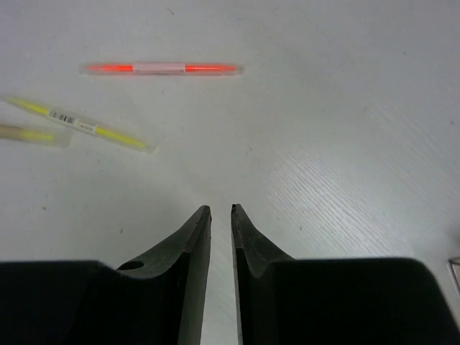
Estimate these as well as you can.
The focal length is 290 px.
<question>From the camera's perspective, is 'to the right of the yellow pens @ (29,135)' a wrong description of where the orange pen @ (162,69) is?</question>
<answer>No</answer>
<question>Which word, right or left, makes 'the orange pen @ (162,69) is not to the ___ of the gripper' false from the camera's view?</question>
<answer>Left</answer>
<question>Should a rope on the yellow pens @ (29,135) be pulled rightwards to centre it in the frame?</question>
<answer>Yes</answer>
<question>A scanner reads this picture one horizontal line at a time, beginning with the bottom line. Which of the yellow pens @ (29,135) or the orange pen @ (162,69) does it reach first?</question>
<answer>The yellow pens</answer>
